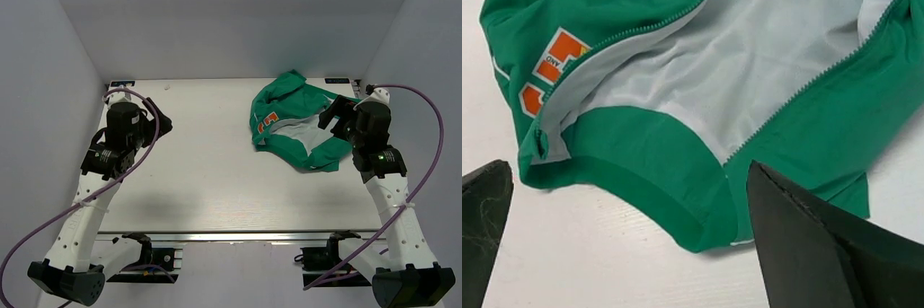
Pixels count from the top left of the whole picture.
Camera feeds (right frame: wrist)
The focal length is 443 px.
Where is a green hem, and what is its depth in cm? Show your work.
Position in the image: (658, 195)
Edge pixels: (632, 204), (669, 116)
Size in pixels = sqrt((669 - 632)**2 + (204 - 116)**2) = 95 px
Physical size ~ 9.2 cm
Depth = focal length * physical size / size in pixels = 443 * 9.2 / 95 = 42.9 cm
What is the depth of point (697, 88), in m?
0.41
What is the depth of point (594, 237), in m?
0.44
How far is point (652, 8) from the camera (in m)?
0.41
